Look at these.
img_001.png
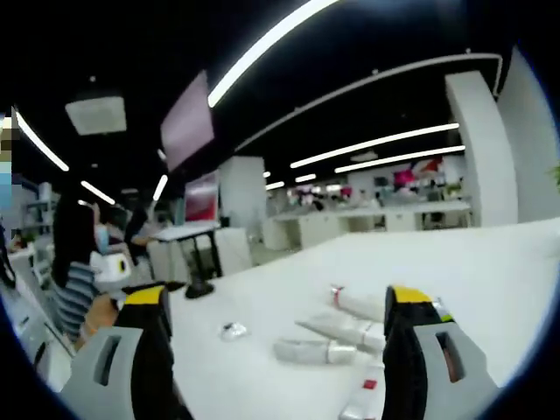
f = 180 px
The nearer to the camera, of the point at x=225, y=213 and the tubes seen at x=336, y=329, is the tubes seen at x=336, y=329.
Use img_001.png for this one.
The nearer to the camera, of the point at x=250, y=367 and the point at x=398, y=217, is the point at x=250, y=367.
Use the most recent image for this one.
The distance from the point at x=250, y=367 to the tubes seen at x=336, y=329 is 0.15 metres.
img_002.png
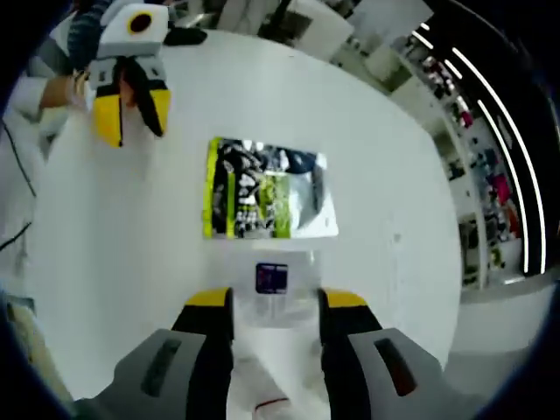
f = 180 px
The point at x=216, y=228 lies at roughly 0.18 metres from the camera.
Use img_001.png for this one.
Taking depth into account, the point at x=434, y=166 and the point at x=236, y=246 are 5.14 metres apart.
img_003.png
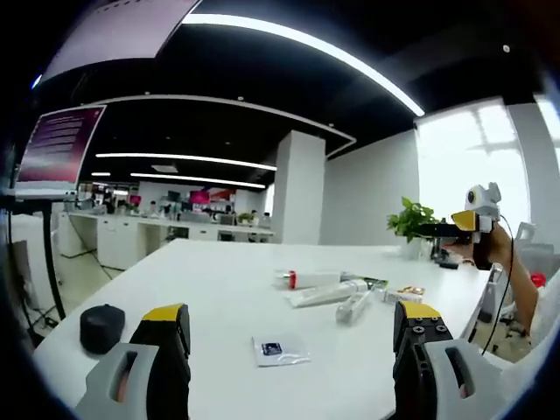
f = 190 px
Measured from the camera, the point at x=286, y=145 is 3.26 metres away.
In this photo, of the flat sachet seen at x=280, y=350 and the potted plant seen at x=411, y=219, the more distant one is the potted plant.
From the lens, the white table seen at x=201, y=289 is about 0.34 metres away.
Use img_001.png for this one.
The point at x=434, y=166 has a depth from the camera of 3.58 metres.
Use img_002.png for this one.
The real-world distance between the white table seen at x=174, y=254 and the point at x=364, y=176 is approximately 0.29 metres.
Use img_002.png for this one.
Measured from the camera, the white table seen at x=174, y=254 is 0.16 metres away.
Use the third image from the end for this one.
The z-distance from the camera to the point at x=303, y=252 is 0.86 metres.
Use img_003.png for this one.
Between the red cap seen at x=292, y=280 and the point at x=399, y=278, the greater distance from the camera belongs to the point at x=399, y=278.
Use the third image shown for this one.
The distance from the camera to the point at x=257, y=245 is 1.06 metres.
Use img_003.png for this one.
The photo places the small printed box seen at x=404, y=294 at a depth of 0.31 metres.
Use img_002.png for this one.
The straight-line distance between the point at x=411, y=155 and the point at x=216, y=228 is 0.52 metres.
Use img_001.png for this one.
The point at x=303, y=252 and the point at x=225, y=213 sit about 3.75 metres from each other.
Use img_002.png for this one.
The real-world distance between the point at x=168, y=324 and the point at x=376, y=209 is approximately 0.32 metres.
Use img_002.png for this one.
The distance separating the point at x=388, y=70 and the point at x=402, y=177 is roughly 2.86 metres.
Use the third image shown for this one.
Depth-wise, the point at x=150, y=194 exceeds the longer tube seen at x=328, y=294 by 4.24 metres.
